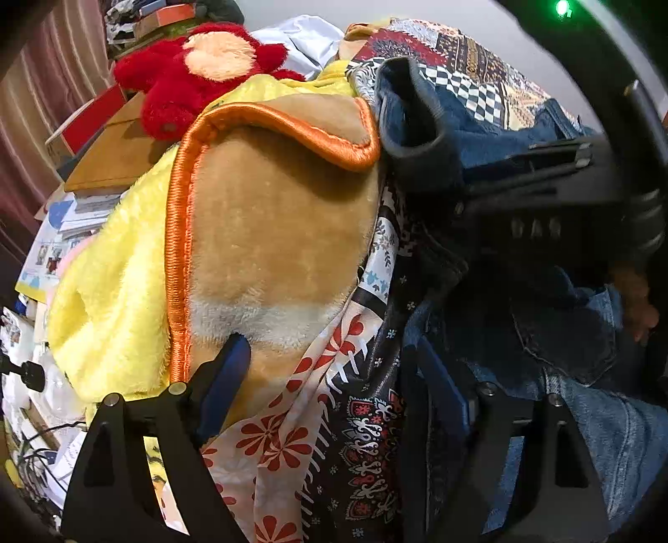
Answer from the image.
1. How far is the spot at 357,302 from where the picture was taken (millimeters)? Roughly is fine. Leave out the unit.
125
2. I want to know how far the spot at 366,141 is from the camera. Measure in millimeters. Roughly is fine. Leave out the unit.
106
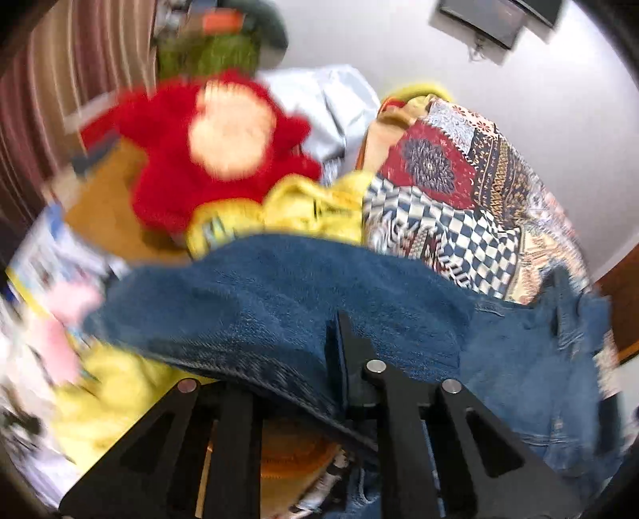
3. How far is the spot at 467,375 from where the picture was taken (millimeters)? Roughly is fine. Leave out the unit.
159
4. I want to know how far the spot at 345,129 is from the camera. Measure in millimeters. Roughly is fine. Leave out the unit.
527
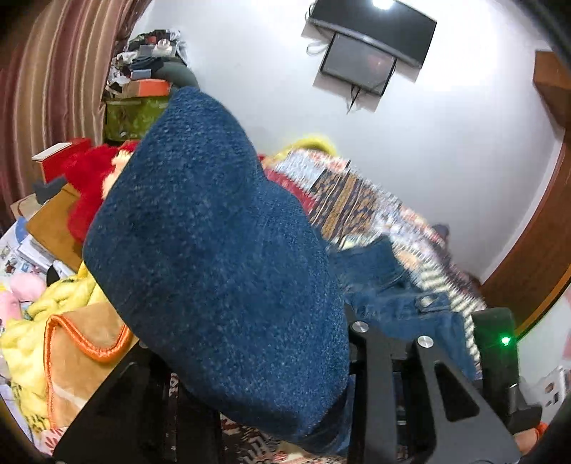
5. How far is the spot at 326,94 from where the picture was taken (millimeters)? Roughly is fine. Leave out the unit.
1177
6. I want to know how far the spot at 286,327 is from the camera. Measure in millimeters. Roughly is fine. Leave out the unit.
57
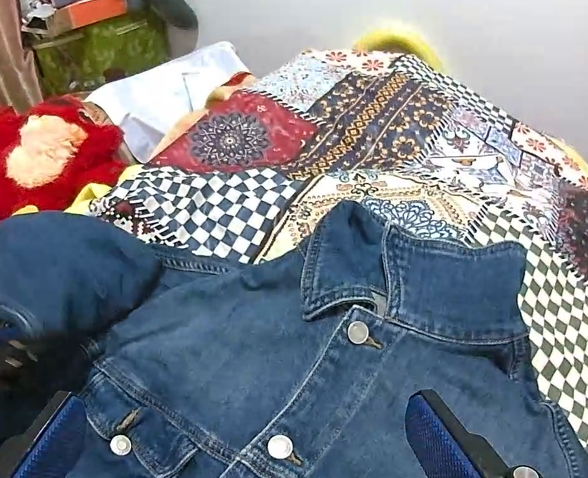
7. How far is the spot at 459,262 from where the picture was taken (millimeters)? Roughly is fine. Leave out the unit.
288
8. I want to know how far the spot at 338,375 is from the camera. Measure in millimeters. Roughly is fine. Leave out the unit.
262
